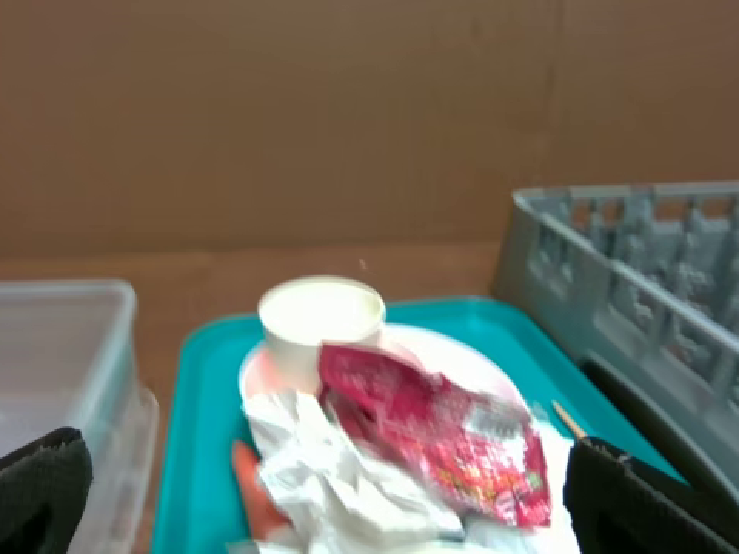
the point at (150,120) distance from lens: 529 millimetres
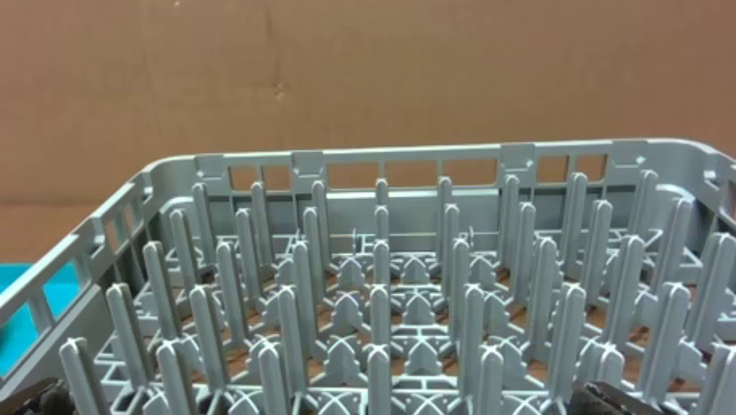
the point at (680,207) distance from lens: 396 millimetres
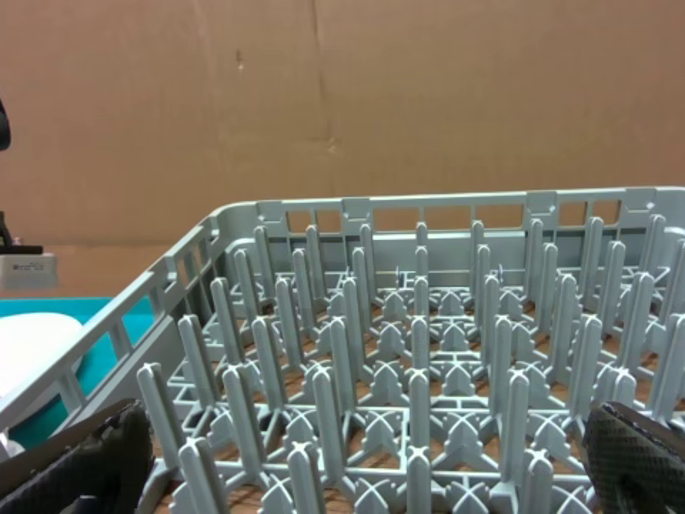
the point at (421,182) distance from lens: 586 millimetres
